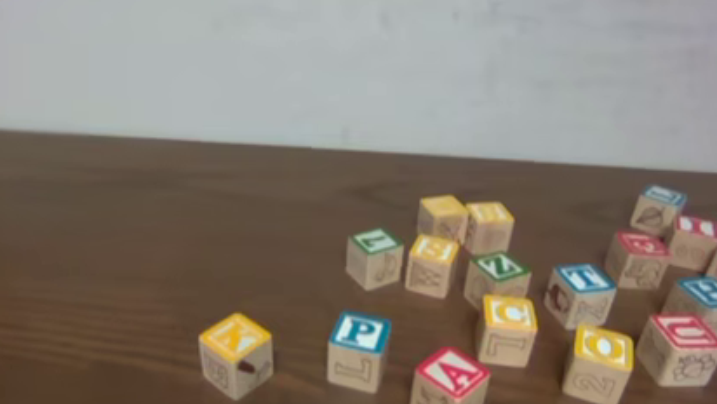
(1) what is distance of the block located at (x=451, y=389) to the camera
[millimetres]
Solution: 284 mm
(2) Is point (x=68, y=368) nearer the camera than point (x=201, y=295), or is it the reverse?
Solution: point (x=68, y=368)
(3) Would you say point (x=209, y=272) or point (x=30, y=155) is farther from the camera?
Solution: point (x=30, y=155)
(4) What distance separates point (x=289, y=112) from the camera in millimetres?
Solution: 615 mm
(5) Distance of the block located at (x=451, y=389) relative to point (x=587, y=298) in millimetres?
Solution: 133 mm
